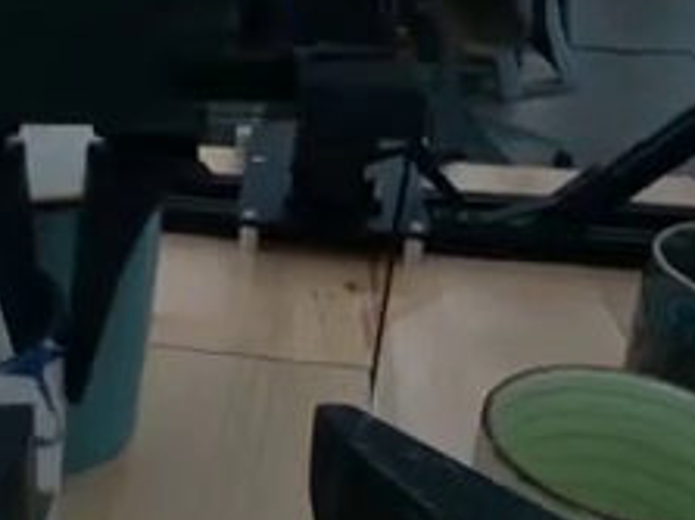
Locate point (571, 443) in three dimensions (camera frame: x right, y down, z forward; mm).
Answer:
(72, 62, 365)

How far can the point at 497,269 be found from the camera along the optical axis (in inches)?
27.19

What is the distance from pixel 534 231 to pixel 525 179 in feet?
0.405

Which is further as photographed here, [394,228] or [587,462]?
[394,228]

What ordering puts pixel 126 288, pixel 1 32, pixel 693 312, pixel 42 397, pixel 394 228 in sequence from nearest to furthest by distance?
pixel 1 32
pixel 42 397
pixel 126 288
pixel 693 312
pixel 394 228

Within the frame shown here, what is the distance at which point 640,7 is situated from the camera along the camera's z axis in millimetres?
4739

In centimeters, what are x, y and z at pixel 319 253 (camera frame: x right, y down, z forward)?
(-2.2, -0.4, 67.9)

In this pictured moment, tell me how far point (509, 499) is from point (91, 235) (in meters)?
0.190

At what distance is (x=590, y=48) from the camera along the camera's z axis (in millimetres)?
4069

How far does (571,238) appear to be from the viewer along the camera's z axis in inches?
27.92

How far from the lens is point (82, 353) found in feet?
0.884

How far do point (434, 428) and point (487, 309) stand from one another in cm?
14.0

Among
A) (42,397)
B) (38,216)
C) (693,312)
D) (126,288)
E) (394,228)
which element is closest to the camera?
(42,397)

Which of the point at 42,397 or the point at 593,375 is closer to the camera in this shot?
the point at 42,397

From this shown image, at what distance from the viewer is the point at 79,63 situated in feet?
0.682

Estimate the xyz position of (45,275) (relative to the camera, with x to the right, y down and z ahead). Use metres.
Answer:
(-0.081, 0.004, 0.261)

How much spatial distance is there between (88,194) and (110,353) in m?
0.121

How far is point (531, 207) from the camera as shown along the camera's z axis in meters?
0.718

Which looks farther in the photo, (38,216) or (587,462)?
(587,462)

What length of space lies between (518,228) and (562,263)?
36 mm

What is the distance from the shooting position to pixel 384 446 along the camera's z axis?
97mm

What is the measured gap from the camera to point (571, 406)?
0.368 meters

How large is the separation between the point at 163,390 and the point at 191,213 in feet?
0.904
